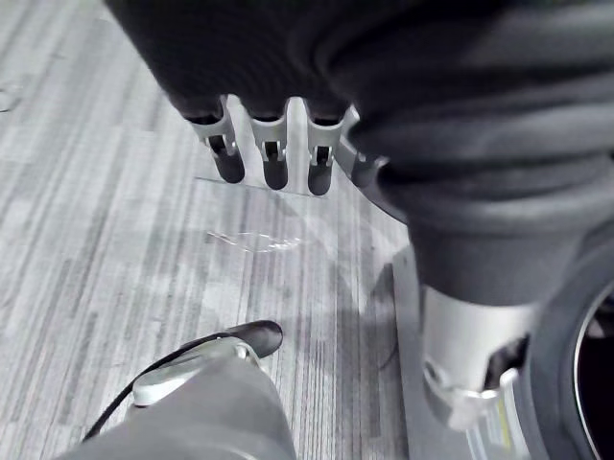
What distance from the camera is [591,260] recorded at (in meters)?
0.28

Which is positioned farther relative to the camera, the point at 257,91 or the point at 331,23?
the point at 257,91

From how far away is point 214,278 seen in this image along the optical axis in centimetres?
56.5

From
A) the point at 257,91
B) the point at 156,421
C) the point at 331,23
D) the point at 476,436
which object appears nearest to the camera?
the point at 331,23

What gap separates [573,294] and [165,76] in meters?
0.38

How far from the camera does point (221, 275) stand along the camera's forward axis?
57.0 centimetres

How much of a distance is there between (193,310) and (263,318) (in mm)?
131

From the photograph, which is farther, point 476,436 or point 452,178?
point 476,436

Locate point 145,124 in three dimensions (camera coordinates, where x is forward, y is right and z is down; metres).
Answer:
(0.639, -0.376, -0.256)

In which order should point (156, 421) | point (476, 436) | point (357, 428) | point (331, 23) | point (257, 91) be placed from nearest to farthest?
point (331, 23), point (257, 91), point (156, 421), point (476, 436), point (357, 428)

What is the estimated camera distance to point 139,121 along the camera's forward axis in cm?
63.8

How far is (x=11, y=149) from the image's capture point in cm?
56.8

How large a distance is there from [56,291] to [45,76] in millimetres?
496

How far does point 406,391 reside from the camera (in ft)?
1.88

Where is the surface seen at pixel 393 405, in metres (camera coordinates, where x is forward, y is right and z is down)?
(0.562, 0.152, 0.322)

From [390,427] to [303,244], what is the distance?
0.39 meters

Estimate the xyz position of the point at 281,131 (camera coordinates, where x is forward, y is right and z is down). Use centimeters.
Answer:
(15.1, -1.8, -5.7)

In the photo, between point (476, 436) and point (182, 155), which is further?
point (182, 155)

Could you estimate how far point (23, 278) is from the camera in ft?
1.67

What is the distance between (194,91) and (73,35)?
94.0cm

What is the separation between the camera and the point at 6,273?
1.658 ft

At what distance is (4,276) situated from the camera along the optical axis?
504 mm

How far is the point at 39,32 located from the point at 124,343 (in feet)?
2.54
